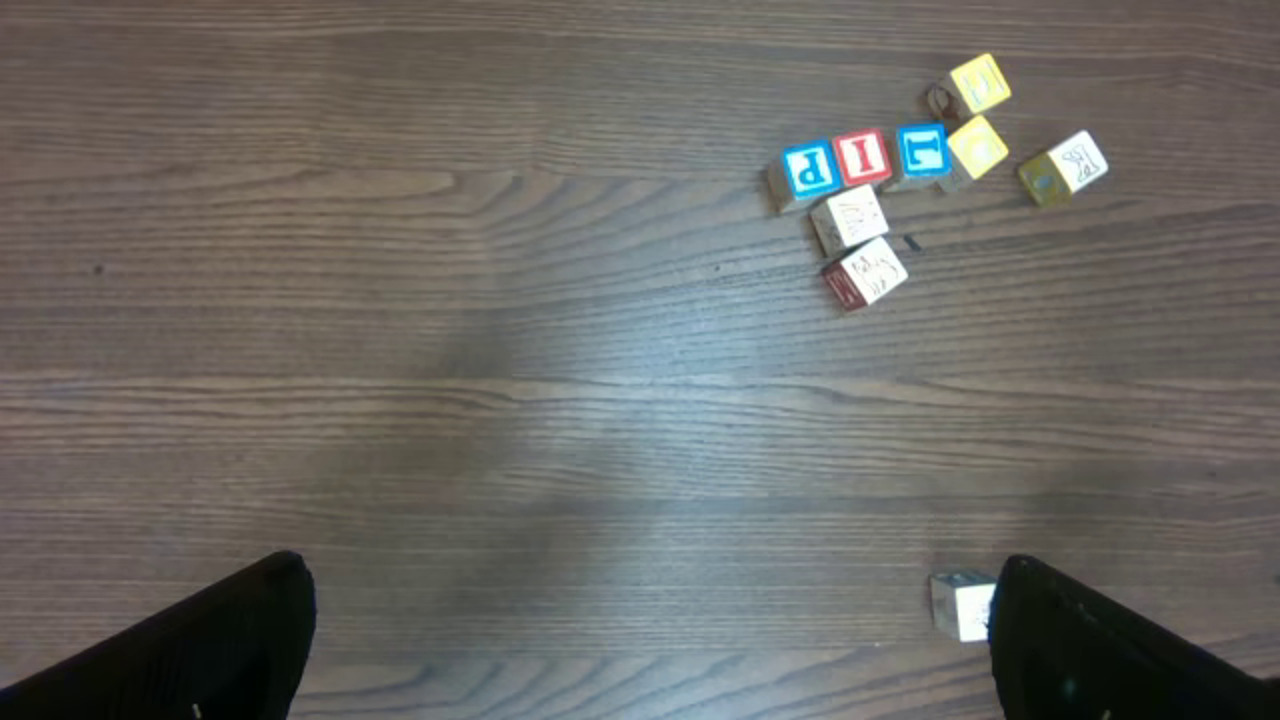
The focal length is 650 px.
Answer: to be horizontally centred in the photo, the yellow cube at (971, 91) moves left.
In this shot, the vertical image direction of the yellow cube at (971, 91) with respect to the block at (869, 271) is up.
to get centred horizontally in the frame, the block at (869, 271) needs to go left.
